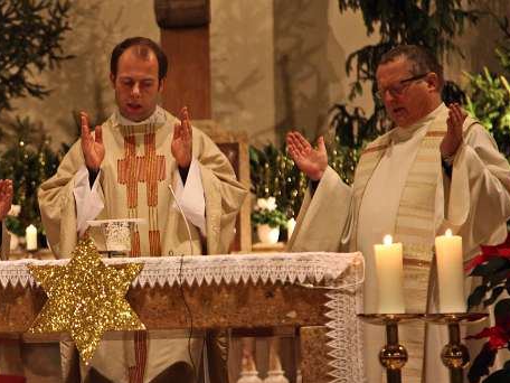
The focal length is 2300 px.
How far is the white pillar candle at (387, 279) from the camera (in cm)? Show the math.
Opposite edges: (387, 234), (391, 314)
Real size ≈ 24.4 cm
Size in the image = √((391 - 387)² + (314 - 234)²) = 80 px
Distance from the camera = focal length × real size / size in the image = 2300 × 24.4 / 80 = 701.5 cm
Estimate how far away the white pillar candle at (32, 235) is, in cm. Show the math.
Opposite edges: (31, 223), (31, 251)
Real size ≈ 19.3 cm
Size in the image = 251 - 223 = 28 px
Distance from the camera = focal length × real size / size in the image = 2300 × 19.3 / 28 = 1585.4 cm
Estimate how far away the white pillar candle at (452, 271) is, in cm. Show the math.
Opposite edges: (448, 228), (452, 313)
Real size ≈ 26.2 cm
Size in the image = √((452 - 448)² + (313 - 228)²) = 85 px
Distance from the camera = focal length × real size / size in the image = 2300 × 26.2 / 85 = 708.9 cm
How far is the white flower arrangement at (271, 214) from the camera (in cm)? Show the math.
Opposite edges: (251, 218), (288, 218)
Real size ≈ 26.2 cm
Size in the image = 288 - 251 = 37 px
Distance from the camera = focal length × real size / size in the image = 2300 × 26.2 / 37 = 1628.6 cm
